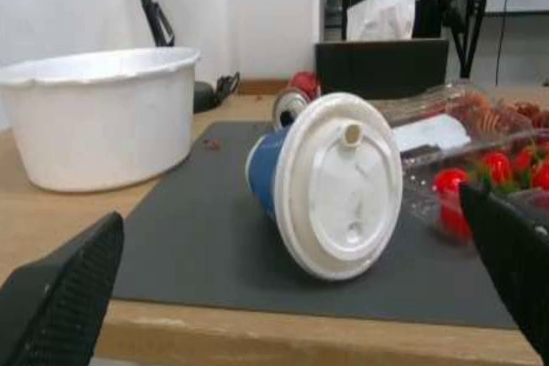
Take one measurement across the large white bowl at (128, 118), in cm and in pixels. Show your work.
Physical size ≈ 18.1 cm
Opposite edges: (12, 129), (192, 112)
Size in pixels = √((192 − 12)² + (129 − 112)²) = 181 px
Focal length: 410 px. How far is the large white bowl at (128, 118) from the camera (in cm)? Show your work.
Distance = focal length × physical size ÷ size in pixels = 410 × 18.1 ÷ 181 = 41.0 cm
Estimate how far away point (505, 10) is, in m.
2.353
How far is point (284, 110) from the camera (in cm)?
51.9
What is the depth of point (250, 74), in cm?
81.3
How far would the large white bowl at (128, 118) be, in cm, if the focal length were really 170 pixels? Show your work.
Distance = focal length × physical size ÷ size in pixels = 170 × 18.1 ÷ 181 = 17.0 cm
